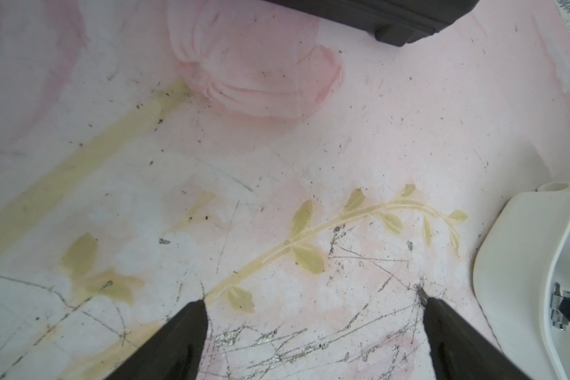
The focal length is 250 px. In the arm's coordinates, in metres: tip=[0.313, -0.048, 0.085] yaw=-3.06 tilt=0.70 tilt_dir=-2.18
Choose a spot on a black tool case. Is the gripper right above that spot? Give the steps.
Black tool case: pixel (401, 1)
Spot straight below the gripper: (265, 266)
Gap right in the image ≈ 0.065 m
Gap up in the image ≈ 0.150 m
Image right, in the arm's axes = (cos(yaw), sin(yaw)) = (cos(-3.06), sin(-3.06)) = (-0.997, -0.082)
Image up, in the arm's axes = (-sin(yaw), cos(yaw)) = (0.082, -0.997)
Move = gap right · image right + gap up · image up = 0.065 · (-0.997, -0.082) + 0.150 · (0.082, -0.997) = (-0.053, -0.155) m
New position = tip + move = (0.313, -0.048) + (-0.053, -0.155) = (0.260, -0.203) m
Length of the move = √((-0.053)² + (-0.155)²) = 0.164 m
Lined up (within 0.02 m)? 0.164 ≥ 0.02, so no
